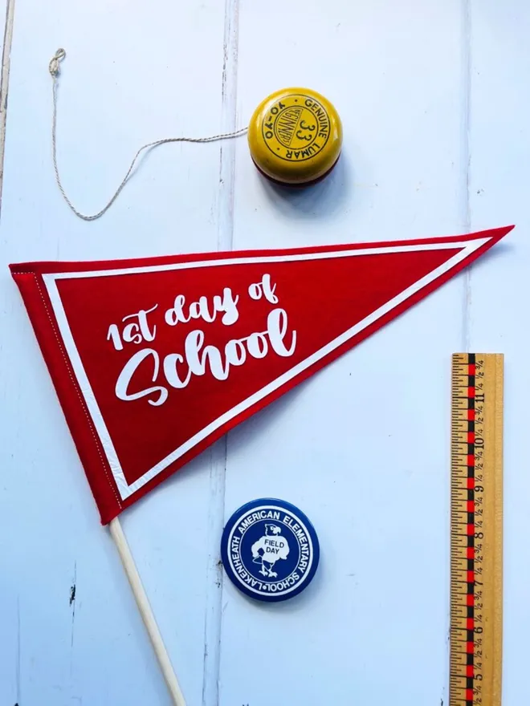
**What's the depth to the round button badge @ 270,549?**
432 mm

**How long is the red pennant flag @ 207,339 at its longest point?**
267 mm

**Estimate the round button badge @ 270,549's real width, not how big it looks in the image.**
56 mm

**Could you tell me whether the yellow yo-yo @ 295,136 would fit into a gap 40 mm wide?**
no

